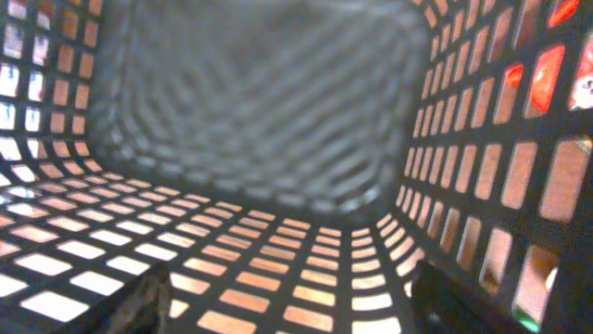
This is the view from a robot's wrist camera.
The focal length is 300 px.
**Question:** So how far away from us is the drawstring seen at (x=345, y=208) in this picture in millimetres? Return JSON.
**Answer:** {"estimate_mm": null}

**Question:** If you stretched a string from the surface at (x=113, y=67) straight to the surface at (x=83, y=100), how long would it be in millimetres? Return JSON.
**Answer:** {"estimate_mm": 52}

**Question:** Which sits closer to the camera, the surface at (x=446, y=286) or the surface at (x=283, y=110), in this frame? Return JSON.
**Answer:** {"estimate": "surface at (x=446, y=286)"}

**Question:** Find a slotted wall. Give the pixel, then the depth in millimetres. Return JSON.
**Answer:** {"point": [279, 250], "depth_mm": 235}

